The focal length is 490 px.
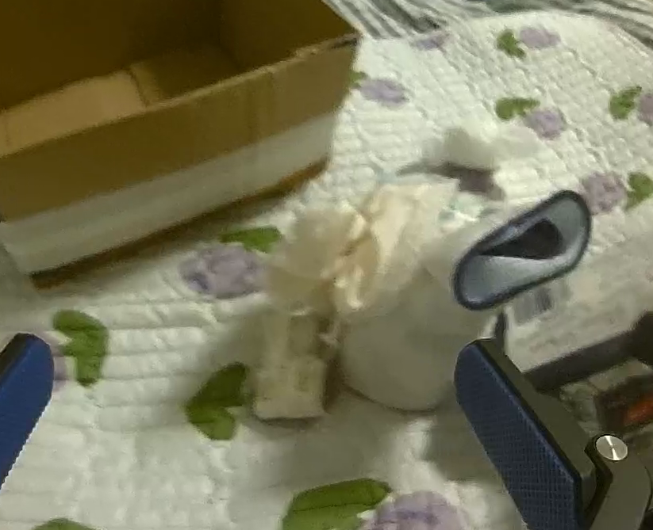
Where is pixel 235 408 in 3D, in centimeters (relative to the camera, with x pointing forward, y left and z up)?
(22.4, 4.2, -6.9)

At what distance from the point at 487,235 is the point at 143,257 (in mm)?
197

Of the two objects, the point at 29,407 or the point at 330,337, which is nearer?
the point at 29,407

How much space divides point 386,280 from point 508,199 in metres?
0.180

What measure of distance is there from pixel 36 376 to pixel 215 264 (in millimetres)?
184

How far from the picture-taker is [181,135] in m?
0.215

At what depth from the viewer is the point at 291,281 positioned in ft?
0.655

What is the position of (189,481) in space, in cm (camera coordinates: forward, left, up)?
(19.2, 5.6, -9.6)

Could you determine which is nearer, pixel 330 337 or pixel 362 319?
pixel 362 319

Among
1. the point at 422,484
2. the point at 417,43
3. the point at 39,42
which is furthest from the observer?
the point at 417,43

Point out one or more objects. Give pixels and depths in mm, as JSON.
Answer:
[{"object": "blue cuff", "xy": [525, 242], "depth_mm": 159}, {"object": "empty cardboard box", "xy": [144, 83], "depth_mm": 349}, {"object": "tissue pack", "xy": [620, 289], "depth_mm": 179}]

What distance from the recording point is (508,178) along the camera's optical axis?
1.122 feet

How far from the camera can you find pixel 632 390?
157mm

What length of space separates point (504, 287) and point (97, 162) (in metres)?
0.173

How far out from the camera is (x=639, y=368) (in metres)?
0.154

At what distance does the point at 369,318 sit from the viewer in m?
0.201

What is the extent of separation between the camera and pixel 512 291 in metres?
0.151

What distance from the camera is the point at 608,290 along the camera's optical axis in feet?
0.607
